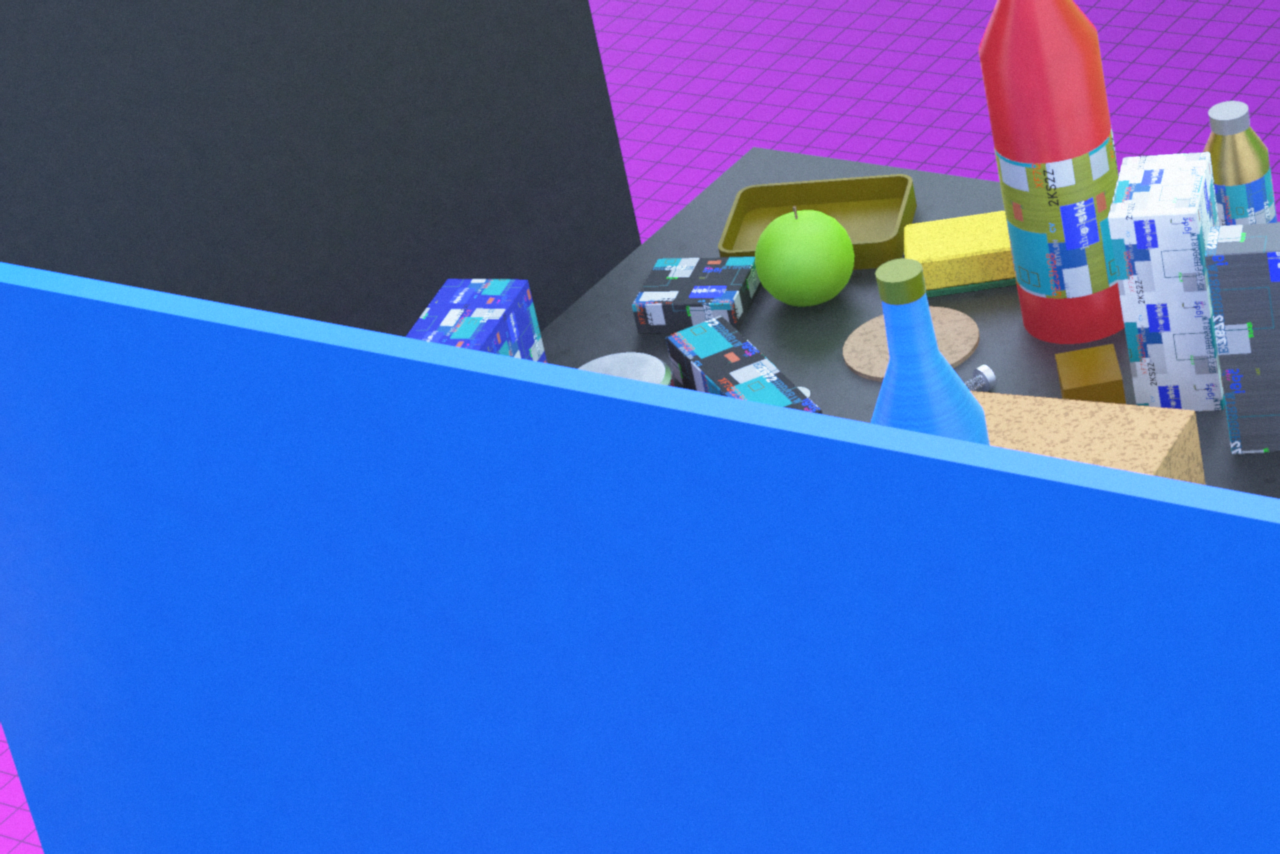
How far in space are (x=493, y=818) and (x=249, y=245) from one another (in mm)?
761

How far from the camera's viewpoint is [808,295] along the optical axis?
10.451ft

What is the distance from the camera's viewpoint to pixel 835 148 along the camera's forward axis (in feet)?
17.36

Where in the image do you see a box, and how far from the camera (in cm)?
(696, 293), 321.3 cm

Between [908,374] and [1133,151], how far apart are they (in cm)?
255.3

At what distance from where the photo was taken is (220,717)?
268.8 centimetres

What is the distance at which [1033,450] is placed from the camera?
281.6cm

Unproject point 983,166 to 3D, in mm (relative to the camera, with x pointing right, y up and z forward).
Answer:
(433, 328, 5172)

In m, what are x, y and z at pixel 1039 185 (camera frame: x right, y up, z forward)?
(0.294, 0.178, 3.024)

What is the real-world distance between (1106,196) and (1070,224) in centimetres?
3.4

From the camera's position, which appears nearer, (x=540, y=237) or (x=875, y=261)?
(x=875, y=261)

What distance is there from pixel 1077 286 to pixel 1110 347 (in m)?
0.12

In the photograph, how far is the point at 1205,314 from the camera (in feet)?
9.61

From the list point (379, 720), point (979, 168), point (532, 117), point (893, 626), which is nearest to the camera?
point (893, 626)

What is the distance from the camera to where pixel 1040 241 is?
3.05m

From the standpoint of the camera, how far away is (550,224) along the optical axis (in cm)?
351.3

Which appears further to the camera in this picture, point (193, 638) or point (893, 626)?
point (193, 638)

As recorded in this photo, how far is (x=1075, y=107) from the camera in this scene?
2.99m
